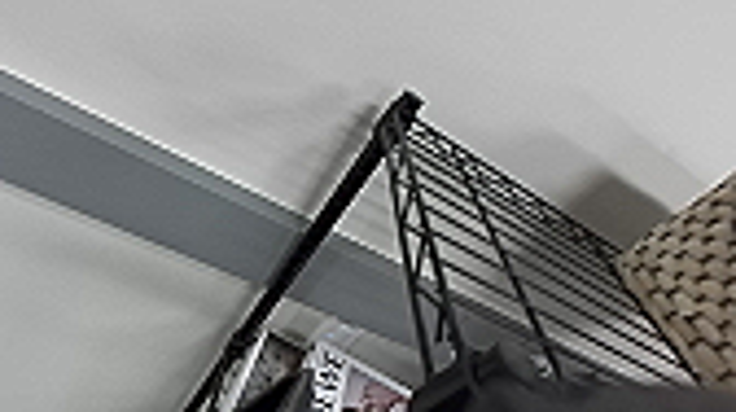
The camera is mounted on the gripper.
If I'm looking through this camera, how far away is the shelf seen at [330, 221]?
Answer: about 509 mm
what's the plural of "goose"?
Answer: the plural of "goose" is "geese".
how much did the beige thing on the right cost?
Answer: i can't tell what it cost from a photo.
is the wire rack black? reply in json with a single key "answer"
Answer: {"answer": "yes"}
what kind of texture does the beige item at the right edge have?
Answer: a woven, basket-like texture
